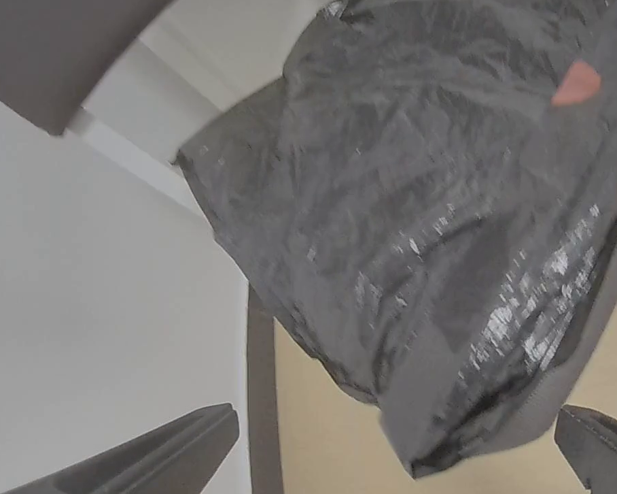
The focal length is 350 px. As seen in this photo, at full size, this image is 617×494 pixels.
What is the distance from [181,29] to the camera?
0.51m

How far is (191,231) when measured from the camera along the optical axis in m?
0.79

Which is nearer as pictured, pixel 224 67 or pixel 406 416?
pixel 406 416

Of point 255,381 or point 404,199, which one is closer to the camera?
point 404,199

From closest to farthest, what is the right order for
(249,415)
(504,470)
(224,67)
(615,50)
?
(615,50) → (504,470) → (224,67) → (249,415)

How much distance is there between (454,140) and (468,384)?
0.427 feet

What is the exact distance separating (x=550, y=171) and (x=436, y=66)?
137 mm

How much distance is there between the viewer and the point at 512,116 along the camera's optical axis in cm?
15.7

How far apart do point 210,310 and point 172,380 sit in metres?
0.18

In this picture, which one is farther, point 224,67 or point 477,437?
point 224,67

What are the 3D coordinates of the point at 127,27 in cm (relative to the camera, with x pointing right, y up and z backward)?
(-17.4, 19.2, -28.1)

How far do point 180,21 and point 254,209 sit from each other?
41.7cm

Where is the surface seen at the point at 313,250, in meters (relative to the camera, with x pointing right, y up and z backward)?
(0.003, -0.002, -0.221)

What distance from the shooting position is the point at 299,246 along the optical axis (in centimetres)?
23.4

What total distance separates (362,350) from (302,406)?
646mm

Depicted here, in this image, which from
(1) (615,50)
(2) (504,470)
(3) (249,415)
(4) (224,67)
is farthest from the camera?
(3) (249,415)

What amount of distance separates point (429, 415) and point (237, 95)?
0.63 meters

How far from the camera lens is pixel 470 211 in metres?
0.15

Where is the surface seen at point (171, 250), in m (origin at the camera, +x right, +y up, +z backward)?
(-0.285, -0.008, -0.732)

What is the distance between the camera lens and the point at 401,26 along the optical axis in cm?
28.6

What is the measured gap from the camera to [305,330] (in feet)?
0.70

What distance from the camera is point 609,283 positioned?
127mm

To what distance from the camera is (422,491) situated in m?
0.52
